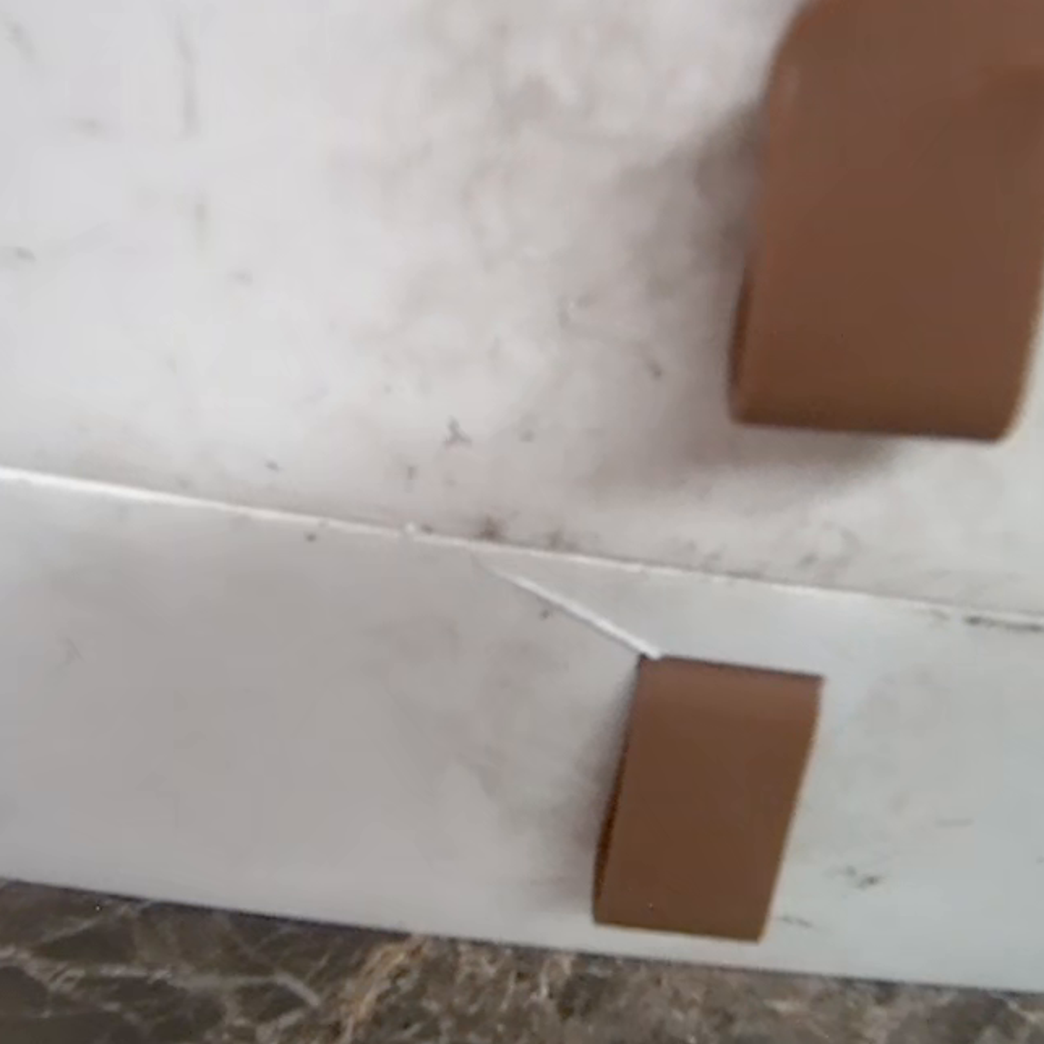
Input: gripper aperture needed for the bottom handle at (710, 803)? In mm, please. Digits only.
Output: 21
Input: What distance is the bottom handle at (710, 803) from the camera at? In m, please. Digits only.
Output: 0.122
